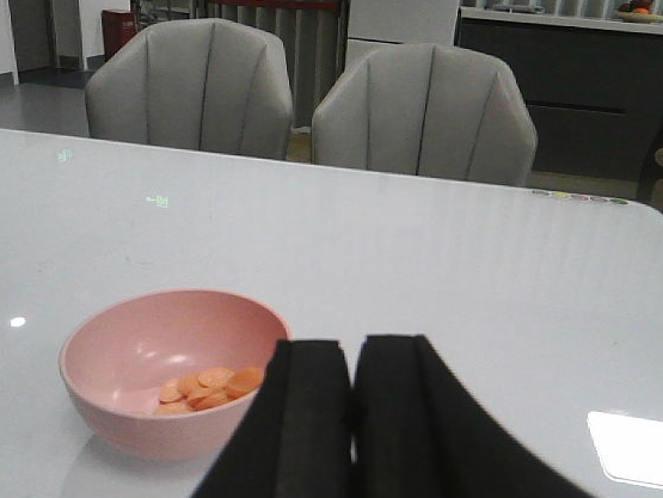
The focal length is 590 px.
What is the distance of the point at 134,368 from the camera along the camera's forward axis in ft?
1.305

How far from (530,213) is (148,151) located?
581 mm

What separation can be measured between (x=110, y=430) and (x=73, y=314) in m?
0.202

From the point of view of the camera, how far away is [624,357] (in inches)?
19.24

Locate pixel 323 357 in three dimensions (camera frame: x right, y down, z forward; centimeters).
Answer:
(-0.2, 2.0, 11.1)

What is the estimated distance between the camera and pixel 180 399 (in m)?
0.387

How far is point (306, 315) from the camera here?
1.680 feet

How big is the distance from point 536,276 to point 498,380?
20.0 centimetres

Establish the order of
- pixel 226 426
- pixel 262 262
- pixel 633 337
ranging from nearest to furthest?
pixel 226 426 < pixel 633 337 < pixel 262 262

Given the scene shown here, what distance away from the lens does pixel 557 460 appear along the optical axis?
0.378 metres

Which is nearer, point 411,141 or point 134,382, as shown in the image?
point 134,382

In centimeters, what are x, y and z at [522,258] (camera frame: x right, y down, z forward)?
(21.2, 1.0, 65.2)

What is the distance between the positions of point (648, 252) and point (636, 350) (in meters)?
0.242

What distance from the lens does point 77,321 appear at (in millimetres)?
479

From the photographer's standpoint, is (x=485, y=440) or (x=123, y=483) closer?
(x=485, y=440)

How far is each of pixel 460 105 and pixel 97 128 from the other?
833 millimetres

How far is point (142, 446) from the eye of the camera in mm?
312

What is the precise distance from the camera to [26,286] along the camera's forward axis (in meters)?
0.523

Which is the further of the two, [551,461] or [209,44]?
[209,44]

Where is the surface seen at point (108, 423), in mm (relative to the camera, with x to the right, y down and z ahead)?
(-114, 89, 310)

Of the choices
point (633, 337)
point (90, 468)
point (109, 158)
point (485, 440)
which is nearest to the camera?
point (485, 440)

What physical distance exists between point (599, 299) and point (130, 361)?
1.430ft

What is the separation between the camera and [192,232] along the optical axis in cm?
65.3
